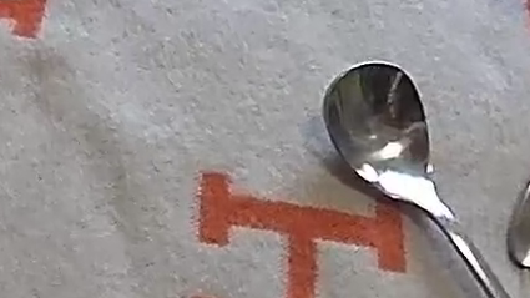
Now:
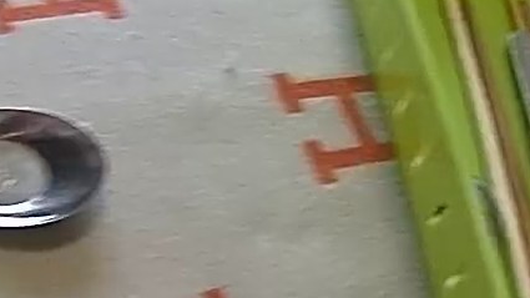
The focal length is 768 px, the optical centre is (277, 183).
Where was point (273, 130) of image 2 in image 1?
out of view
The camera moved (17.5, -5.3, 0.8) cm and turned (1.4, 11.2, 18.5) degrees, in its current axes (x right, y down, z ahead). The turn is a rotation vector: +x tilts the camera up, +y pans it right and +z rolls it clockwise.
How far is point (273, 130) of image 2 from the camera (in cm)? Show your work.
Match in image 1: out of view, so can't triangulate
Estimated depth: about 25.4 cm
